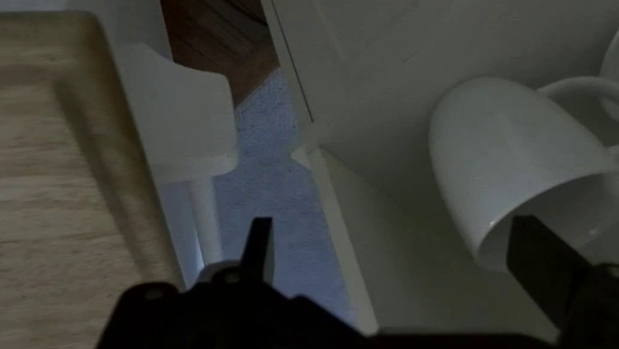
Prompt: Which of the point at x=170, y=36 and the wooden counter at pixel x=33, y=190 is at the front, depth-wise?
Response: Going with the wooden counter at pixel x=33, y=190.

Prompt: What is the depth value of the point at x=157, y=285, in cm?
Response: 10.8cm or so.

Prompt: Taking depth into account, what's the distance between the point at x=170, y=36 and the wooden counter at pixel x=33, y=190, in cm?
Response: Close to 97.7cm.

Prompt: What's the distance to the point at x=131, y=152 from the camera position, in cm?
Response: 20.5cm from the camera.

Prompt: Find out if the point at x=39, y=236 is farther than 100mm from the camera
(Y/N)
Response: Y

